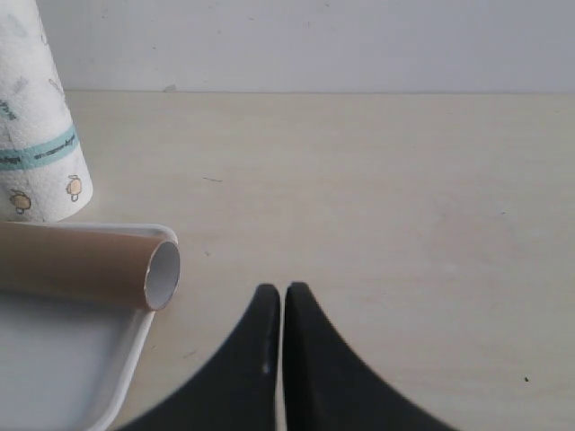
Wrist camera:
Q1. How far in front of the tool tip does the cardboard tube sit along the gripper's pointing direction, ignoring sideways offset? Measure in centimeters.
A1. 16.9 cm

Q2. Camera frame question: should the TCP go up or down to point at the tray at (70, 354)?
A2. down

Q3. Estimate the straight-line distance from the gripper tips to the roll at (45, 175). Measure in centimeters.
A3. 35.2 cm

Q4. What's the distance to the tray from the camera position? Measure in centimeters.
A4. 30.5 cm

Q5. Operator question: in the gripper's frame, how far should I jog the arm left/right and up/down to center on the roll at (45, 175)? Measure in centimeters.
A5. 21.0 cm left, then 4.8 cm down

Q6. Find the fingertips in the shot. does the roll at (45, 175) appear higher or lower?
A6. higher

